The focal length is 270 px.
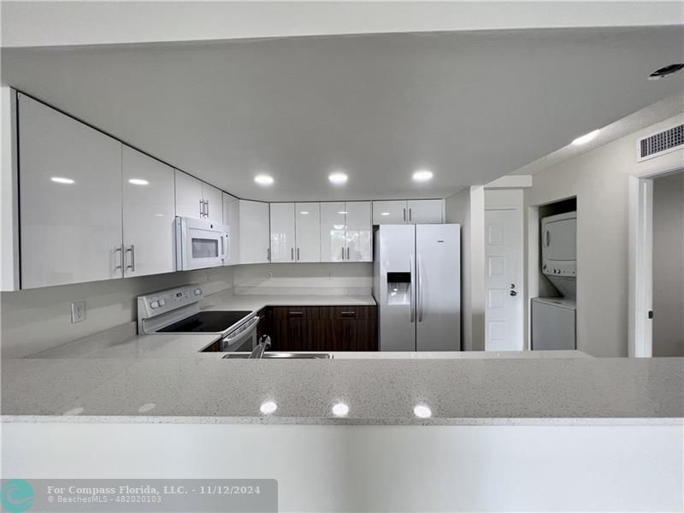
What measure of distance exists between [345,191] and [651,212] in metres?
2.61

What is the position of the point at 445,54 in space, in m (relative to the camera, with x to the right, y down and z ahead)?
(0.31, -0.61, 0.83)

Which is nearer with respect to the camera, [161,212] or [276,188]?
[161,212]

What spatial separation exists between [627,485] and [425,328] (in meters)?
2.23

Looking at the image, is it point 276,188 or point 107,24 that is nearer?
point 107,24

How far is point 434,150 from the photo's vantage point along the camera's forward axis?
170 cm

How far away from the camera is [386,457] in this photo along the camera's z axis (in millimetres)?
648

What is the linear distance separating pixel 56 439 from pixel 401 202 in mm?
3198

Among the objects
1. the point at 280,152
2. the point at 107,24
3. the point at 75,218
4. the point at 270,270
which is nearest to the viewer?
the point at 107,24

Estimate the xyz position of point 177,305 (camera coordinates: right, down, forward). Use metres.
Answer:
(-1.43, 0.43, 2.38)

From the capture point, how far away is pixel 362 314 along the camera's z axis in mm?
3152

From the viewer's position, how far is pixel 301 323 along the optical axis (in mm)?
3213

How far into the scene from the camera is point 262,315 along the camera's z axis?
3090 mm

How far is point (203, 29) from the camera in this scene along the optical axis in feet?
2.46

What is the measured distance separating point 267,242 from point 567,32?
3135 millimetres

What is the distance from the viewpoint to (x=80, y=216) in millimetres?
1227

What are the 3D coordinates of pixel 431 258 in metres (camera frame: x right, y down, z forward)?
(0.93, 0.02, 2.85)

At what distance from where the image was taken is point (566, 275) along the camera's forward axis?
3.07 meters

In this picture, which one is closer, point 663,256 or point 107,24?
point 107,24

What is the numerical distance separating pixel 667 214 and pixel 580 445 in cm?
359

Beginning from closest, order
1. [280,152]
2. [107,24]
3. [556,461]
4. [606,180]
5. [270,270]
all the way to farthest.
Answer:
[556,461], [107,24], [280,152], [606,180], [270,270]

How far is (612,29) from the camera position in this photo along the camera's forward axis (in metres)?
0.73

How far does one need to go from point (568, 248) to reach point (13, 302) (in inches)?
174
